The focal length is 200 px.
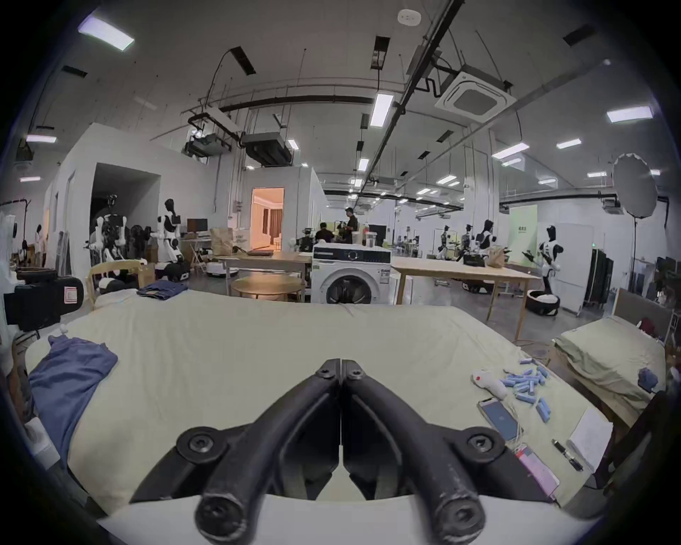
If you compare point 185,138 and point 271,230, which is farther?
point 271,230

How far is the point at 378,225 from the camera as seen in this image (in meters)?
7.92

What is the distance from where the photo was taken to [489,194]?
5.13 meters

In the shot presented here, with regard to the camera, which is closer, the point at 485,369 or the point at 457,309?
the point at 485,369

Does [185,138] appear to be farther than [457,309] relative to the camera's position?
Yes

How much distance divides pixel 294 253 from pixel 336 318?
3.952 ft

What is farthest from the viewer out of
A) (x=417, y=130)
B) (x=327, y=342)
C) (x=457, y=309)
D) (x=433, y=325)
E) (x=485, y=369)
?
(x=417, y=130)

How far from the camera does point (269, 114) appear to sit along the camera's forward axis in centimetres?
529.9

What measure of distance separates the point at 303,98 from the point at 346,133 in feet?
14.50

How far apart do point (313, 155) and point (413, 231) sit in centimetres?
539.4

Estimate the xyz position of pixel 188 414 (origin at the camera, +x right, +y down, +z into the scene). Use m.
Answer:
(-0.317, 0.297, 0.270)

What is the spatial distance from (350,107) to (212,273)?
6336 millimetres

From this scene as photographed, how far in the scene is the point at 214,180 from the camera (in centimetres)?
509.6

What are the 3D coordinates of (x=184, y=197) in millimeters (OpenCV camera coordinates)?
(-4208, -2025, 4158)

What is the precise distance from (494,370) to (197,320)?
1.12m

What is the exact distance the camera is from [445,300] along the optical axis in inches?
125.96

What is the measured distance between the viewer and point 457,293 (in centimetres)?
367.8

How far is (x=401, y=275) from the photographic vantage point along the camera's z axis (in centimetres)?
152.7

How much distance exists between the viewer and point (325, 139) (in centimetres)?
723.2

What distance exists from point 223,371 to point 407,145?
947.1 cm

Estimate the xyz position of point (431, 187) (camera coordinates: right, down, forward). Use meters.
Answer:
(3.894, -3.617, 7.573)

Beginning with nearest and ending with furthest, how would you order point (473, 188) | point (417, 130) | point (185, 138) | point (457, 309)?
1. point (457, 309)
2. point (185, 138)
3. point (473, 188)
4. point (417, 130)

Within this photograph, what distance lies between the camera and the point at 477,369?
0.50 metres
